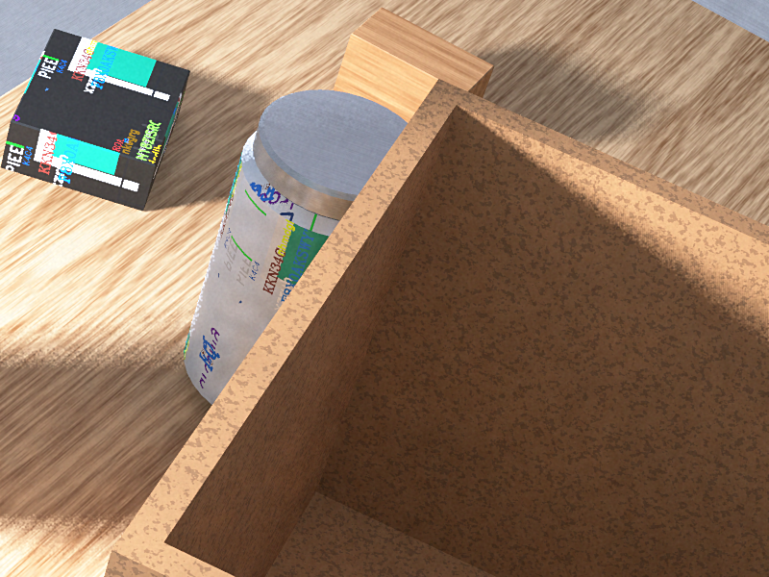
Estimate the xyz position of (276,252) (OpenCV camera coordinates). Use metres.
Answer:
(-0.046, -0.015, 1.000)

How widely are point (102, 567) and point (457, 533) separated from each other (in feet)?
0.515

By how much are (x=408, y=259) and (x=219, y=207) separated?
0.246 metres

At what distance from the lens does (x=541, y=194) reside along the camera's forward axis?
0.917 metres

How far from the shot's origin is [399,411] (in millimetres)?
1000

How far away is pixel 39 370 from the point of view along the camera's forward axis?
41.59 inches

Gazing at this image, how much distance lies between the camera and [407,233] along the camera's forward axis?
3.081ft

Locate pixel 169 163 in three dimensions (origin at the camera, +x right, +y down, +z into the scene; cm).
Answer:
(-10.9, -6.4, 119.8)

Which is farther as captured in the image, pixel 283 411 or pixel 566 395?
pixel 566 395

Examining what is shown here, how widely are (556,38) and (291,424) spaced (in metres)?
0.585

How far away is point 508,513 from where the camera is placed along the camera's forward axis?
39.77 inches

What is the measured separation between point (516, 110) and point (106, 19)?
1.504 metres

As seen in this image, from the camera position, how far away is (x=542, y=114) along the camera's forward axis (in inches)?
52.17

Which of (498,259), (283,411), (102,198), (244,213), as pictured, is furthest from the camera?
(102,198)

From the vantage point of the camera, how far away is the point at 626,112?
4.433 feet

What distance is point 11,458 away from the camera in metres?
1.011

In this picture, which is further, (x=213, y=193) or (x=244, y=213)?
(x=213, y=193)

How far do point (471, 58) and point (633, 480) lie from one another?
13.83 inches

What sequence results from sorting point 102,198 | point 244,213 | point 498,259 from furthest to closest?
point 102,198, point 244,213, point 498,259

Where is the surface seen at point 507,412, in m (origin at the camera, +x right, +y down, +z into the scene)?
(0.051, 0.052, 0.981)

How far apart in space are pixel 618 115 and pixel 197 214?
0.960ft

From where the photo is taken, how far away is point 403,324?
975mm
